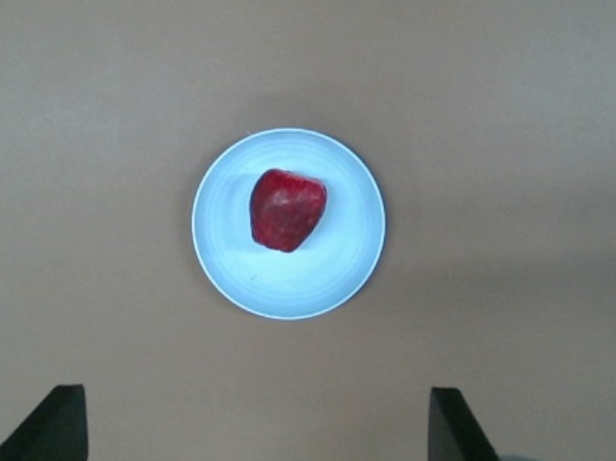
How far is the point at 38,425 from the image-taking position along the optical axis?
0.421 ft

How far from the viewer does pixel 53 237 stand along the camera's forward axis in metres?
0.619

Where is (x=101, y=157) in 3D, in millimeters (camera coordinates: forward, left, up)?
(609, 220, 77)

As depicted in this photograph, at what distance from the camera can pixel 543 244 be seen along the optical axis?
2.089ft

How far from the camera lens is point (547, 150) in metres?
0.623

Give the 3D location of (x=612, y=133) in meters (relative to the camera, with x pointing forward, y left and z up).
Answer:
(0.622, -0.326, 0.104)

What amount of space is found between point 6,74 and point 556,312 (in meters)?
0.645

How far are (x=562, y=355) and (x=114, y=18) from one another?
0.606 meters

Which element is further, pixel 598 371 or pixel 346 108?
pixel 598 371

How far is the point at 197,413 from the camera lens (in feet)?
2.136

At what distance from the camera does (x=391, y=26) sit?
600 mm

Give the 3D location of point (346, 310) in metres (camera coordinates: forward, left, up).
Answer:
(0.640, -0.042, -0.087)

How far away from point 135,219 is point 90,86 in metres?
0.148

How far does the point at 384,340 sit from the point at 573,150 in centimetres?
28.9

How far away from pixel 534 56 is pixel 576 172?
133 millimetres

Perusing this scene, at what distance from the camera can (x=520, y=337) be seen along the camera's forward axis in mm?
650

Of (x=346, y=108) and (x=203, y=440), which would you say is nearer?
(x=346, y=108)

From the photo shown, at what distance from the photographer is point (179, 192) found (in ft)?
2.023

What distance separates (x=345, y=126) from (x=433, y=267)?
0.180 meters

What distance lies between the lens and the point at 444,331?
64.6 centimetres

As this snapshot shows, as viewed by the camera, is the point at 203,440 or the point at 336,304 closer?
the point at 336,304
